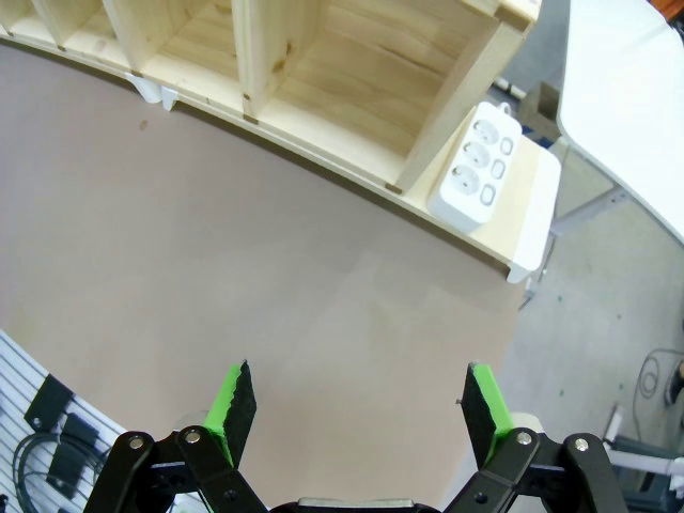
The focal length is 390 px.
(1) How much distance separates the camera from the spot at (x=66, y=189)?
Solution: About 44.0 cm.
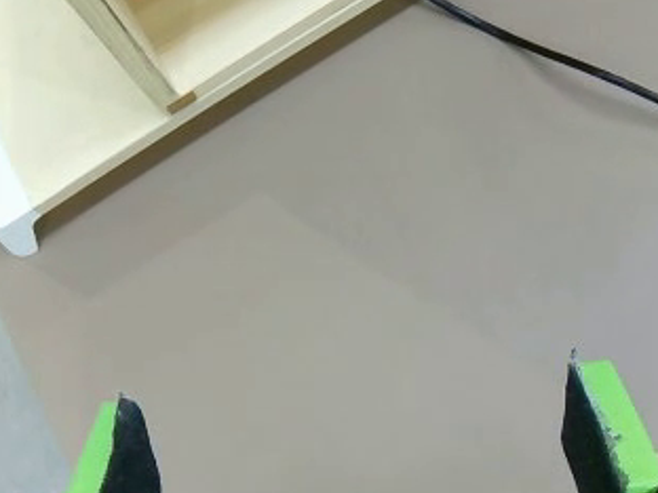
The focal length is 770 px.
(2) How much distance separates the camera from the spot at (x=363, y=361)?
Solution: About 50.2 cm.
